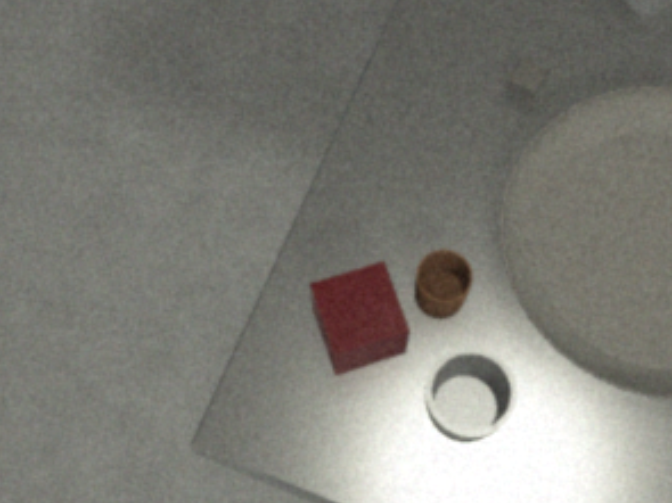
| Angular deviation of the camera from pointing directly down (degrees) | 22 |
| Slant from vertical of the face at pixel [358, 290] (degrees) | 90 |
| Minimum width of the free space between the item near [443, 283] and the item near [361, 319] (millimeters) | 16 |
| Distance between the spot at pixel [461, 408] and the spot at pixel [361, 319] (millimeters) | 88 |
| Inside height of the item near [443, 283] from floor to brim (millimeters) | 31 |
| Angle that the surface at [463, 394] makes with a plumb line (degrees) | 90 |
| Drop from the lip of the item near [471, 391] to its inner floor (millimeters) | 38 |
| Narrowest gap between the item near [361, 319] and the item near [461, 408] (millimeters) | 23 |
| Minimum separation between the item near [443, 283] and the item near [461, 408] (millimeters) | 30 |
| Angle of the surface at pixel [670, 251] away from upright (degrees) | 90 |
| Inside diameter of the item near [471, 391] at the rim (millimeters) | 47 |
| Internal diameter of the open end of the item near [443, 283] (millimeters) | 32 |
